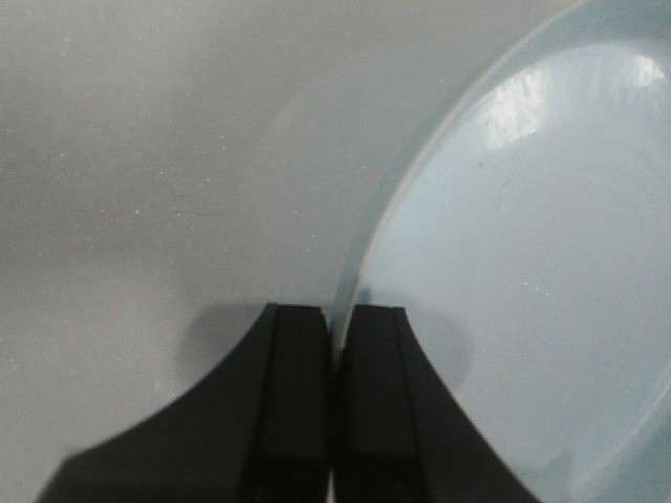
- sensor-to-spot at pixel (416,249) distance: 13.9 cm
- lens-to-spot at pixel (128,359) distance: 15.8 cm
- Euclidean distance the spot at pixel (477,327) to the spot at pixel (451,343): 0.9 cm
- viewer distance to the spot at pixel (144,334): 15.8 cm
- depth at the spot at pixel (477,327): 15.4 cm
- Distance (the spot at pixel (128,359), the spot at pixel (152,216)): 4.5 cm
